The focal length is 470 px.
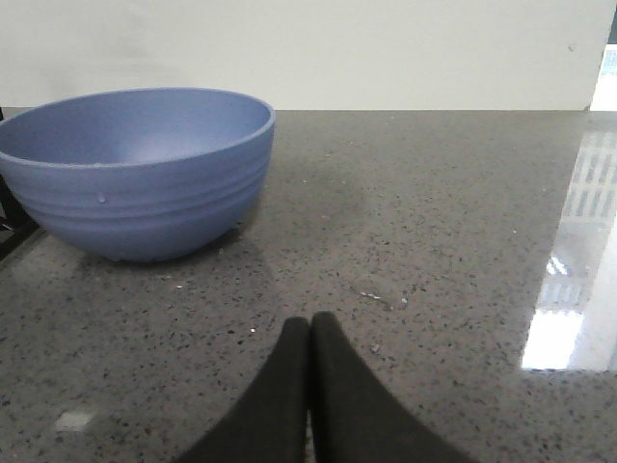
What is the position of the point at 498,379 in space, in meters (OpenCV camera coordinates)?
(0.076, 0.064, 0.193)

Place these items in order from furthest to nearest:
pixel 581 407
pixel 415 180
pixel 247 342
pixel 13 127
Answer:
1. pixel 415 180
2. pixel 13 127
3. pixel 247 342
4. pixel 581 407

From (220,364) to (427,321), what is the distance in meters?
0.097

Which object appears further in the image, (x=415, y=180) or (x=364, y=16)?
(x=364, y=16)

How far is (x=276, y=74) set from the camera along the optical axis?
21.07 inches

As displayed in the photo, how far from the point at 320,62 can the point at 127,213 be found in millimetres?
369

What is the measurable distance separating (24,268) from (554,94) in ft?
1.755

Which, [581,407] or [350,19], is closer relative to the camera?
[581,407]

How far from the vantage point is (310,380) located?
90 mm

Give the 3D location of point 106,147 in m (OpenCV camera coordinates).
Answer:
(-0.139, -0.050, 0.321)

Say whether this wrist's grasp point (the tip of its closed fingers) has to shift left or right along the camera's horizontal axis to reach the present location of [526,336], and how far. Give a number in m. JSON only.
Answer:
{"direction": "right", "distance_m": 0.097}

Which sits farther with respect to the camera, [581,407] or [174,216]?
[174,216]

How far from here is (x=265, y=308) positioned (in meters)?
0.233

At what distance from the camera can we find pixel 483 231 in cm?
30.0

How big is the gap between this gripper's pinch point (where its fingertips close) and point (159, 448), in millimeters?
87

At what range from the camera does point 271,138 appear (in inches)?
10.20

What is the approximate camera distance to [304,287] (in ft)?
0.812

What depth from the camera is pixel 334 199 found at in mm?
343

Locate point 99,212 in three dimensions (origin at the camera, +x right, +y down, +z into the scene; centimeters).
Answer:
(-9.5, -0.4, 21.3)

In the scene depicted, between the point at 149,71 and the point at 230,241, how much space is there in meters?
0.339

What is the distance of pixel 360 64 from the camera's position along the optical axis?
1.724ft

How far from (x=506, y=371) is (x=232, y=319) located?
123mm

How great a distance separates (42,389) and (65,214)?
75 millimetres

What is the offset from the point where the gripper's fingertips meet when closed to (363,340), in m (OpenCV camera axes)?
(0.023, 0.022, 0.096)

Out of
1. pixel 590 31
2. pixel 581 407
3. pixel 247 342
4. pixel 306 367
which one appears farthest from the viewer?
pixel 590 31

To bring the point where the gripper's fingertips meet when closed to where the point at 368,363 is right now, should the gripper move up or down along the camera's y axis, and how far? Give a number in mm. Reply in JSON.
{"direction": "down", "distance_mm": 28}

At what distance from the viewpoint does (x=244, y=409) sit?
2.94 inches
